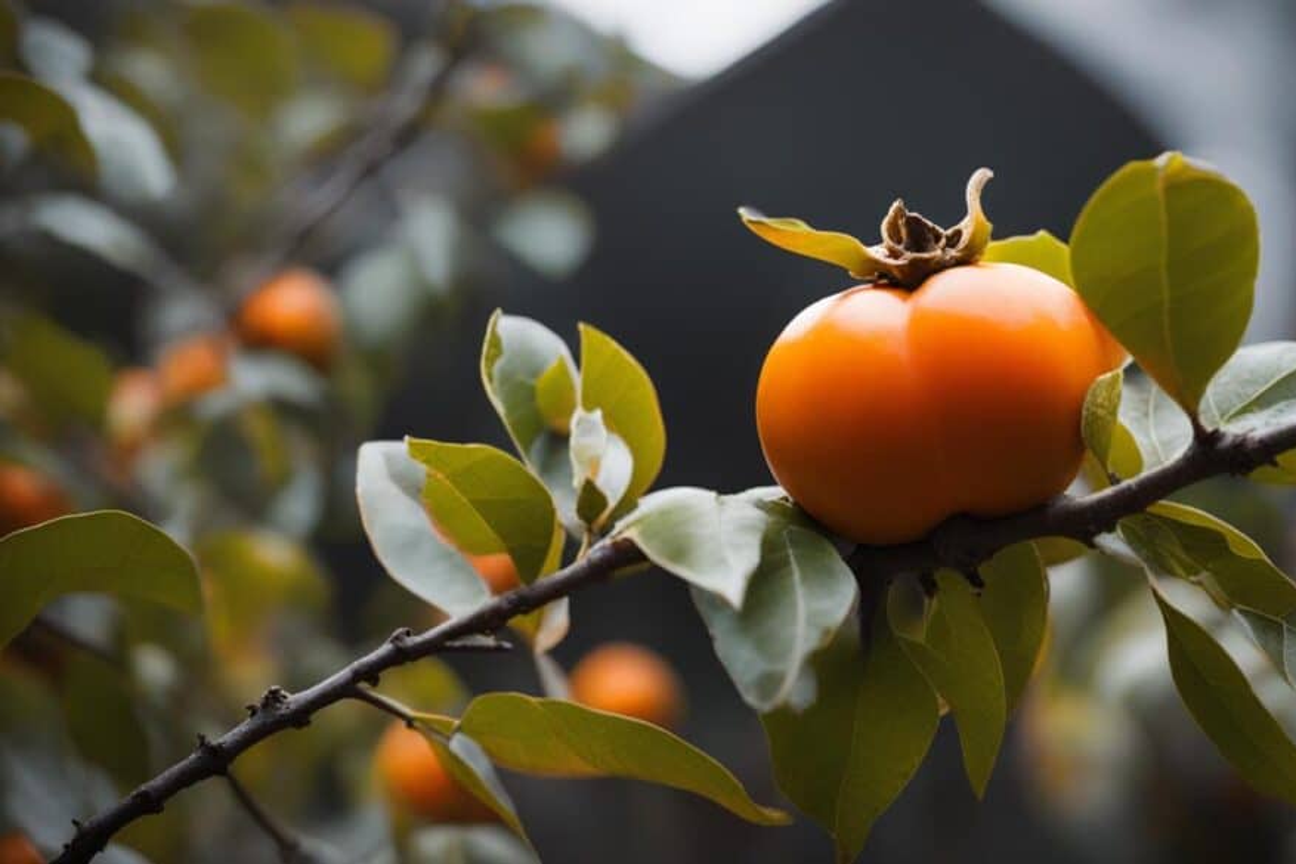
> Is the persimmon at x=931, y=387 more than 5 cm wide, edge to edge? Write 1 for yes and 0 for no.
1
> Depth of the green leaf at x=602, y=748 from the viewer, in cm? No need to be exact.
40 cm
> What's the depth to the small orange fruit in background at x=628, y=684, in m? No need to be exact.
0.88 m
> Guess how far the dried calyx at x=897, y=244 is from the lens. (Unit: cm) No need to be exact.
40 cm
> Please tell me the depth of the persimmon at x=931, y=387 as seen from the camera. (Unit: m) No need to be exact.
0.37 m
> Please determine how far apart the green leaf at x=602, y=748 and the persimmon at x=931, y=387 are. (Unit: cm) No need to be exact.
11 cm
